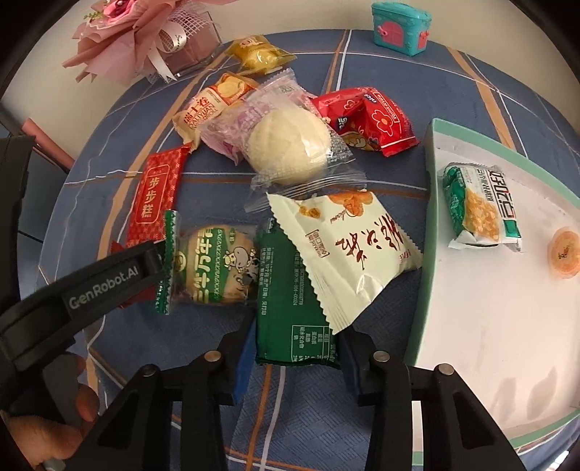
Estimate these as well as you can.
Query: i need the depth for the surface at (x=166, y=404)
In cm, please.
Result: 5.9
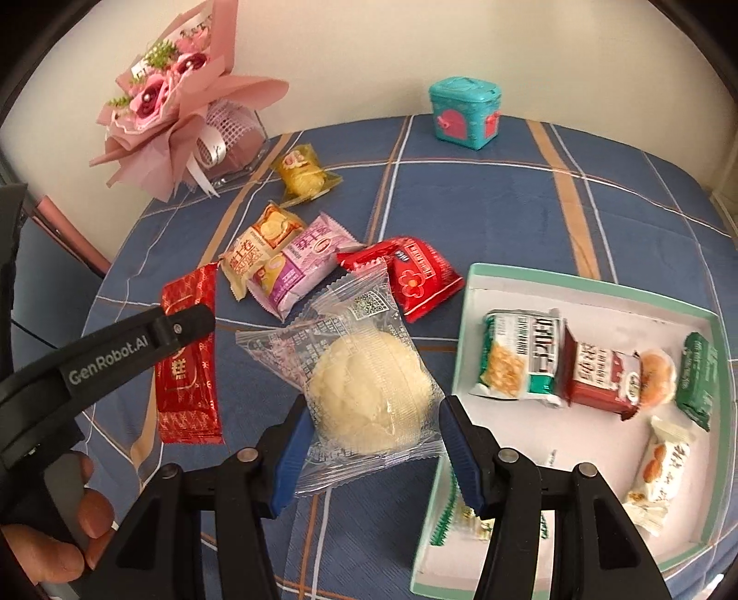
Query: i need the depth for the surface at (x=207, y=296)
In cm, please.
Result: 15.1
